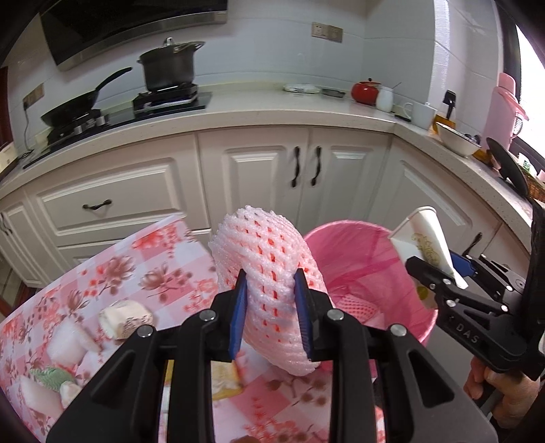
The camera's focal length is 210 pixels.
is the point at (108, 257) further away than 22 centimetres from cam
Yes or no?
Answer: Yes.
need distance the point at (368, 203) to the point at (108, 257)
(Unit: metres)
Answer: 0.83
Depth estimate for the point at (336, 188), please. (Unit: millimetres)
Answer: 670
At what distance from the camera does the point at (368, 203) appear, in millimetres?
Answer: 742
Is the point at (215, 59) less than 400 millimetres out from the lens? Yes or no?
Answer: No.
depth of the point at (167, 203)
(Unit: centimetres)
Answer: 57
